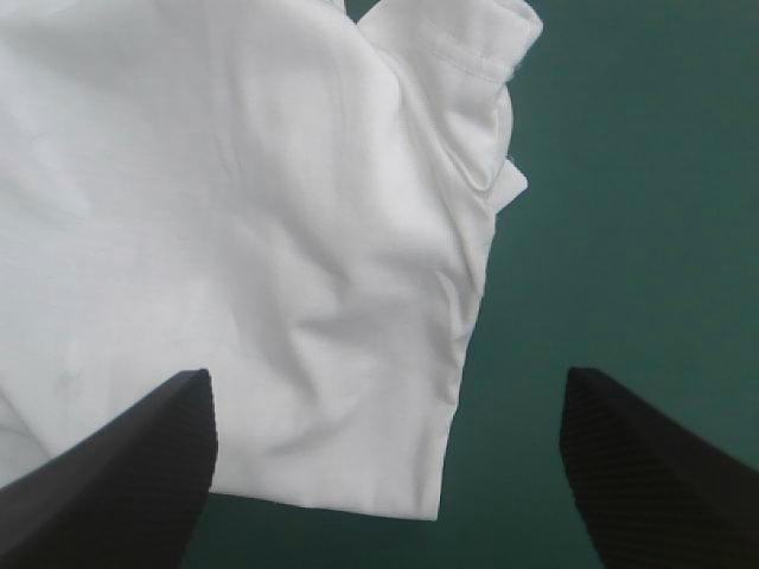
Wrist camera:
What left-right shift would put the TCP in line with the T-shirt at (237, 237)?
Roughly 0.065 m to the left for the T-shirt at (237, 237).

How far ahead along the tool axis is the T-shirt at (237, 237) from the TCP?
The T-shirt at (237, 237) is 0.148 m ahead.

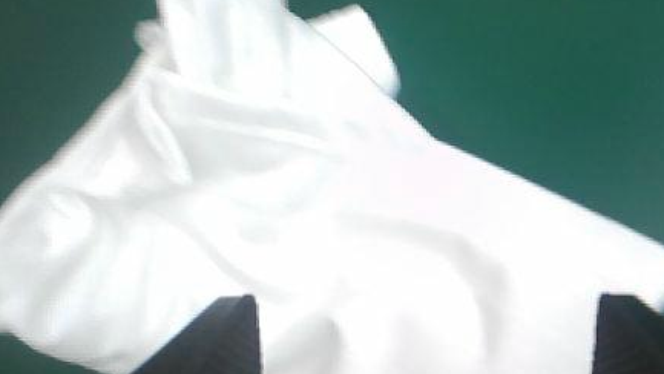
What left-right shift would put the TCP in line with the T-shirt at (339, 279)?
Roughly 0.033 m to the left for the T-shirt at (339, 279).

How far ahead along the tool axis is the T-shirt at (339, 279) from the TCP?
The T-shirt at (339, 279) is 0.177 m ahead.

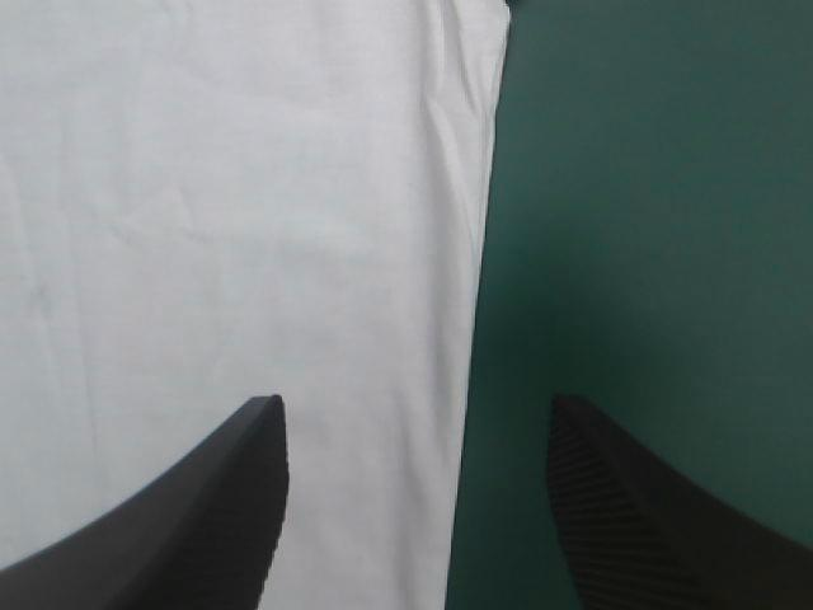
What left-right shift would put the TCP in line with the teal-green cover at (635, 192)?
Roughly 0.070 m to the right for the teal-green cover at (635, 192).

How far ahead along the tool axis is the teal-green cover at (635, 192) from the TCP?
The teal-green cover at (635, 192) is 0.089 m ahead.

